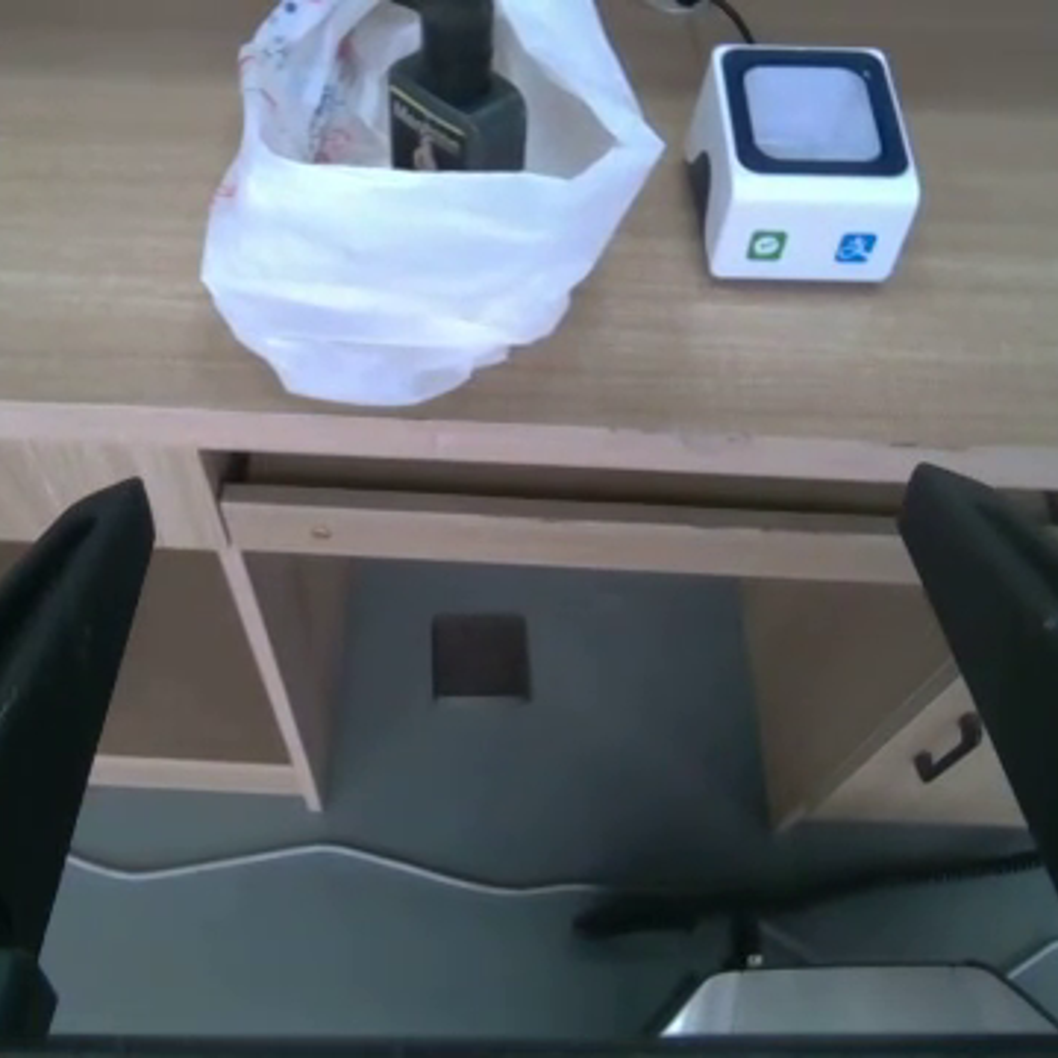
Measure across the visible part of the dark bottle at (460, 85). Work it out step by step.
Actual span ≈ 5.4 cm
Edges: (389, 85), (509, 85)
Span in the image = 509 - 389 = 120 px
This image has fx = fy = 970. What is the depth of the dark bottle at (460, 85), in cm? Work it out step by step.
Distance = focal length · actual span / span in the image = 970 · 5.4 / 120 = 43.6 cm
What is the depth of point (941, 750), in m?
0.814
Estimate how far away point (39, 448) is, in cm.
49.4
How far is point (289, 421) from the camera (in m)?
0.446
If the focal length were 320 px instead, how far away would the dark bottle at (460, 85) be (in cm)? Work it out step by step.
Distance = focal length · actual span / span in the image = 320 · 5.4 / 120 = 14.4 cm
